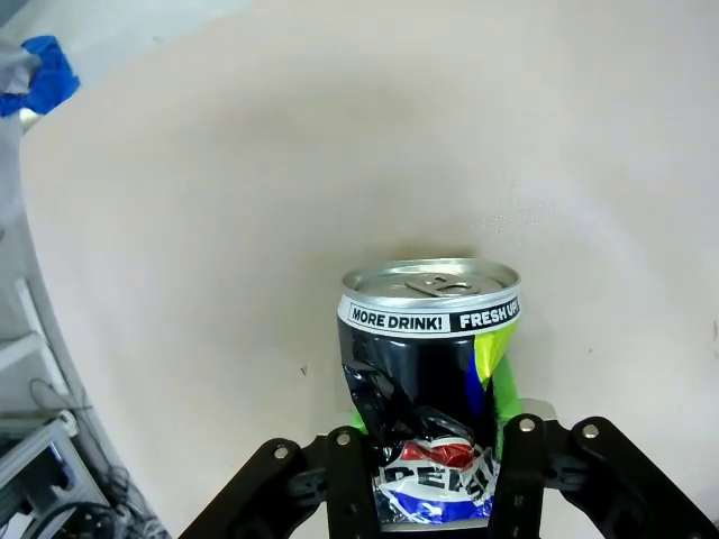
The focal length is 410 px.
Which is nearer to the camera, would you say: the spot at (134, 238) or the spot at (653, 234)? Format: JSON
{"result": "spot at (653, 234)"}
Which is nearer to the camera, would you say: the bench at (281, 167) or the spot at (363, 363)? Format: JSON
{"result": "spot at (363, 363)"}
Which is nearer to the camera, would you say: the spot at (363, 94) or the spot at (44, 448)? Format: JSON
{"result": "spot at (363, 94)"}
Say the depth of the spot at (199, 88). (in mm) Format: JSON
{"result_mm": 137}
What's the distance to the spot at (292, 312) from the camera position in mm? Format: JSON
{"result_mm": 154}
